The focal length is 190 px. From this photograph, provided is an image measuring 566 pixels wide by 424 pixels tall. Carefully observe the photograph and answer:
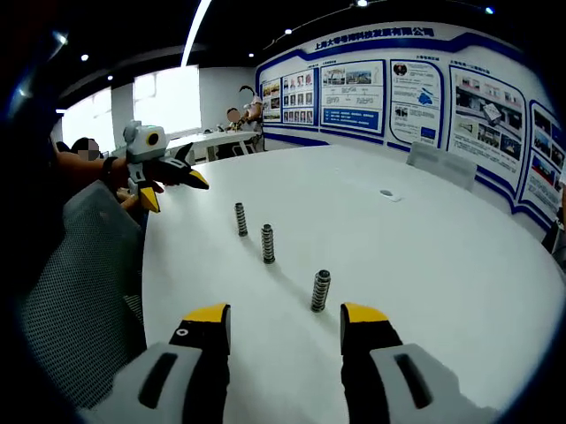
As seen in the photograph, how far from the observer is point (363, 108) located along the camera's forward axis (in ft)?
6.58

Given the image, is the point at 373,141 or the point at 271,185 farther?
the point at 373,141

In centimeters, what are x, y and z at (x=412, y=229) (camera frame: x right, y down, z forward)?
(26.2, 2.4, 32.3)

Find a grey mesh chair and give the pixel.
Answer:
[79,264]

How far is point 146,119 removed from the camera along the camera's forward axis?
2921 millimetres

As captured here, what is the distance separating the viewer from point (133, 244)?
27.7 centimetres

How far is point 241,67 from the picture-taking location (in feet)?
11.77

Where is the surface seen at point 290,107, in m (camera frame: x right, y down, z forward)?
(0.079, -2.205, 3.247)

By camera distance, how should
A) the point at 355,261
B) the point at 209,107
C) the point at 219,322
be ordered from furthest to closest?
the point at 209,107 → the point at 355,261 → the point at 219,322

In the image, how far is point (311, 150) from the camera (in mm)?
986

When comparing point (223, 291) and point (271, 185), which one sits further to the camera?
point (271, 185)

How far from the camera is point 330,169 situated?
0.67 meters

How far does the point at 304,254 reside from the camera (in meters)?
0.27

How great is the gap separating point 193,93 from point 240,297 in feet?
15.95

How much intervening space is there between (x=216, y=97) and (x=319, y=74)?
270.9cm

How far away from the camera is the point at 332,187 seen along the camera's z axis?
504 mm

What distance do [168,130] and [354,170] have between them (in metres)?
4.47

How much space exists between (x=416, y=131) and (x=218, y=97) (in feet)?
14.08
